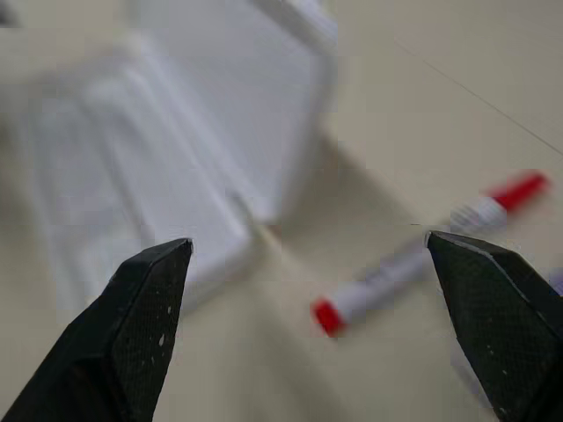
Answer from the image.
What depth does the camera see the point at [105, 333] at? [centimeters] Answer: 5.7 cm
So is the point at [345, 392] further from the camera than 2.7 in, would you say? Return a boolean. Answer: True
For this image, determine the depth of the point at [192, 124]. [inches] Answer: 8.1 in
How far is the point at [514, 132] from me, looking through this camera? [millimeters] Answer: 202 mm
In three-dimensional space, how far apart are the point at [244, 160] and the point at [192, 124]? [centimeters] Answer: 5.9 cm
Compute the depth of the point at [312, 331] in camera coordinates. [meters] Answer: 0.149 m
